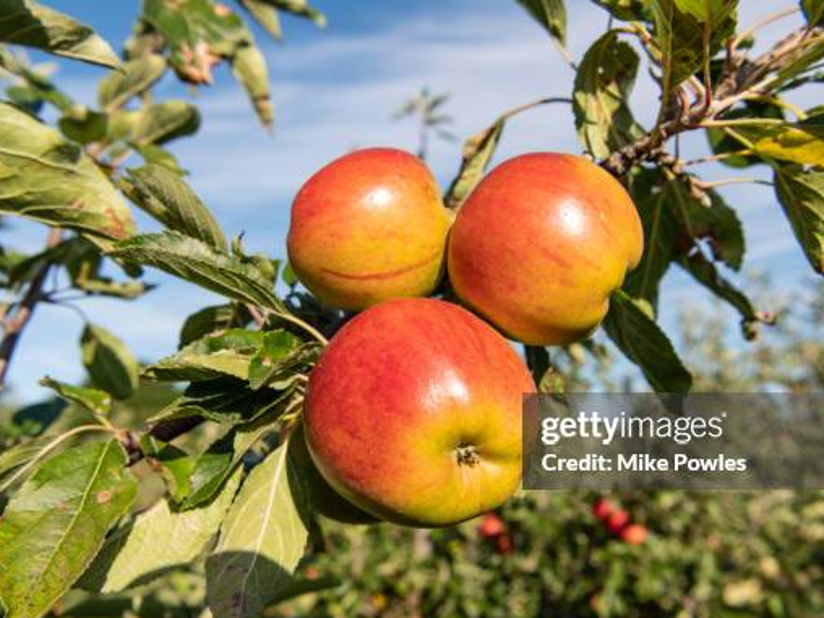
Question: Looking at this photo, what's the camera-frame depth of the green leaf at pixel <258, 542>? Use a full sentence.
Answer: Measured from the camera, the green leaf at pixel <258, 542> is 39.0 cm away.

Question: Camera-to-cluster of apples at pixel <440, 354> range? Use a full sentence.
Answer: The camera sees the cluster of apples at pixel <440, 354> at a depth of 36.6 cm.

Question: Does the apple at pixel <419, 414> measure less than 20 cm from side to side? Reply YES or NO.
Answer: YES

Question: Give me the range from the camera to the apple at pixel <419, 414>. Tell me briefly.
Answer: The apple at pixel <419, 414> sits 36.1 cm from the camera.

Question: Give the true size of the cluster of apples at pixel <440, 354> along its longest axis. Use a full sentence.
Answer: A ruler laid along the cluster of apples at pixel <440, 354> would read about 13.8 cm.

